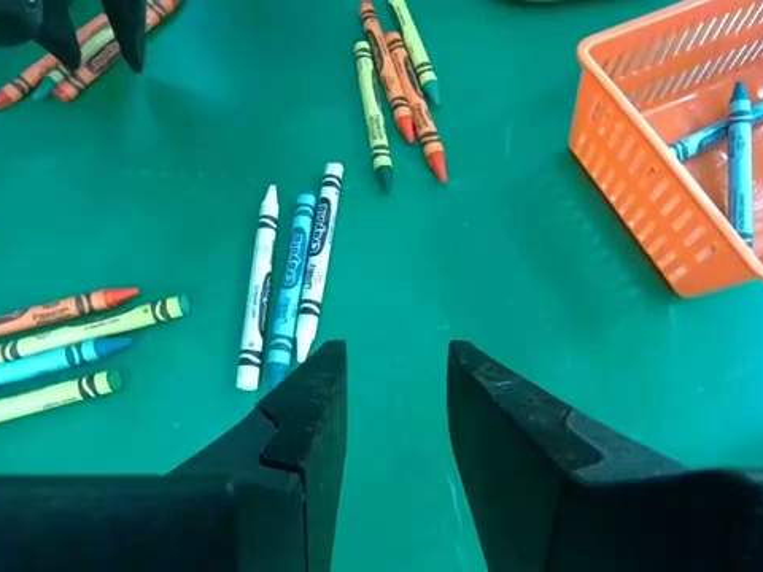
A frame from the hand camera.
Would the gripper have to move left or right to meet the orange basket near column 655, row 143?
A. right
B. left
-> A
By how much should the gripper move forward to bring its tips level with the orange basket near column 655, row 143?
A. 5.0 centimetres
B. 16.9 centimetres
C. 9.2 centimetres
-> C
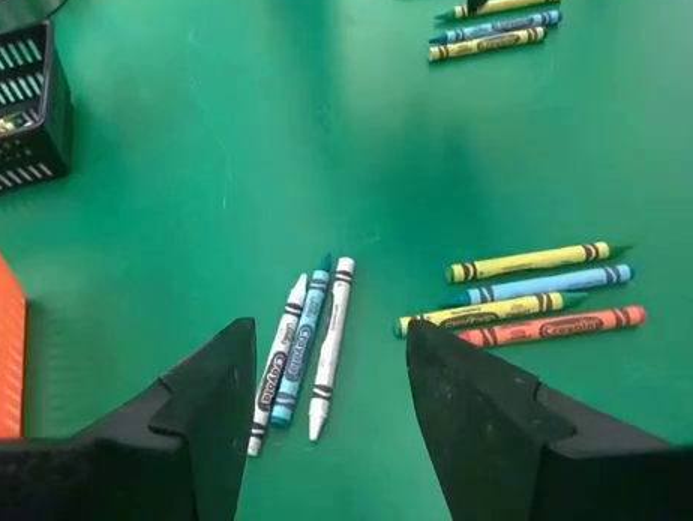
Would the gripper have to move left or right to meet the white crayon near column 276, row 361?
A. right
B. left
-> B
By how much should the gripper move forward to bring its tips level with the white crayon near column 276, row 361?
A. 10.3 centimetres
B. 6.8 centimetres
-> A
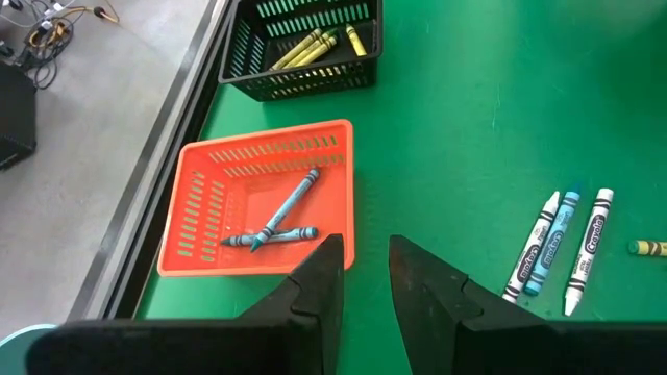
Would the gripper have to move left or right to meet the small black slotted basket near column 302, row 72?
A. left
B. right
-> A
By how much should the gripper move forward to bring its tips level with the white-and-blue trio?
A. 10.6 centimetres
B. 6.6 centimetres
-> A
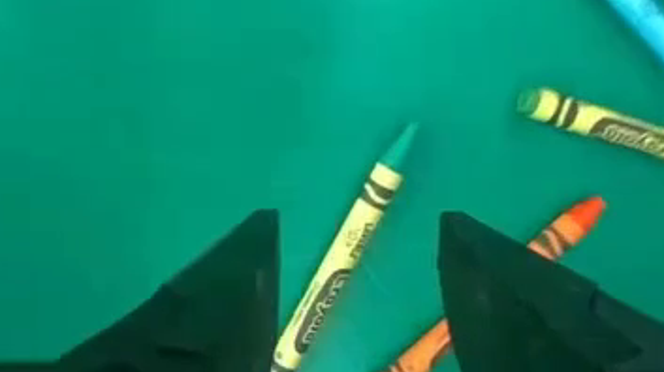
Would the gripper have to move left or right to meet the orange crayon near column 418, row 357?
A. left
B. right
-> B
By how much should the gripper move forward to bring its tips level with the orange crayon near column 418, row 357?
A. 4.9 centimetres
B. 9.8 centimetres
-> A
